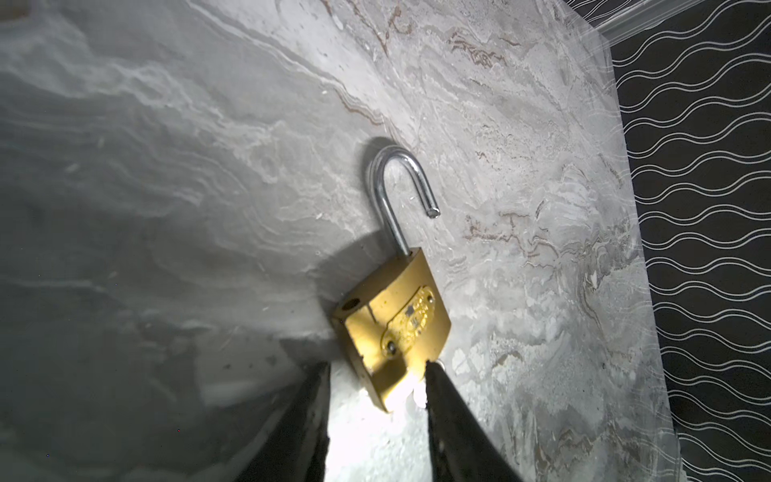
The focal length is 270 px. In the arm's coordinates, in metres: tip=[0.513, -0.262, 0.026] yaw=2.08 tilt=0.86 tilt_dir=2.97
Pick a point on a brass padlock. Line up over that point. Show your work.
Brass padlock: pixel (389, 318)
Going straight down, the gripper lands at: (373, 379)
Offset right in the picture ≈ 0.005 m
Offset up in the picture ≈ 0.019 m
Picture right, in the arm's axes = (cos(yaw), sin(yaw)) = (cos(2.08), sin(2.08)) = (-0.487, 0.873)
Picture up, in the arm's axes = (-sin(yaw), cos(yaw)) = (-0.873, -0.487)
Move = offset right × picture right + offset up × picture up = 0.005 × (-0.487, 0.873) + 0.019 × (-0.873, -0.487) = (-0.019, -0.005) m
Goal = tip + move = (0.513, -0.262) + (-0.019, -0.005) = (0.494, -0.267) m
Distance to move = √((-0.019)² + (-0.005)²) = 0.01965 m
Lined up to begin with (within 0.02 m)? 0.01965 < 0.02, so yes
